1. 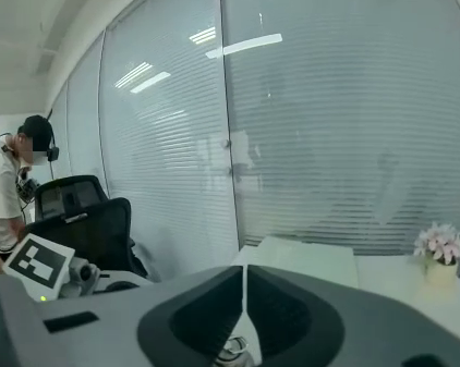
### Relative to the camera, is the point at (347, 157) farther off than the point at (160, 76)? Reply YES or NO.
NO

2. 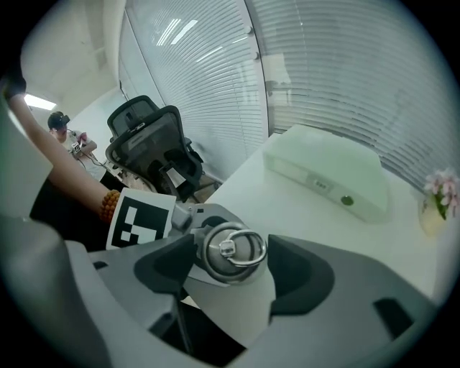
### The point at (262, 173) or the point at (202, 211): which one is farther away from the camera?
The point at (262, 173)

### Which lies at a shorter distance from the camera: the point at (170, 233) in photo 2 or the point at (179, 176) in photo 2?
The point at (170, 233) in photo 2

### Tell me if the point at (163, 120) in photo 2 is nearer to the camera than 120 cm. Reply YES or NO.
YES

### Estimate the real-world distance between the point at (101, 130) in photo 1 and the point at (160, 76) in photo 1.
70.6 cm

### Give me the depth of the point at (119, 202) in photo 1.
68.8 cm

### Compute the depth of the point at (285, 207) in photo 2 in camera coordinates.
22.3 cm

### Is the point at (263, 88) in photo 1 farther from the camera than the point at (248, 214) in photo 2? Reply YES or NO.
YES

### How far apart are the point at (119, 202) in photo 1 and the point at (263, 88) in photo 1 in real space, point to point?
77.2 cm

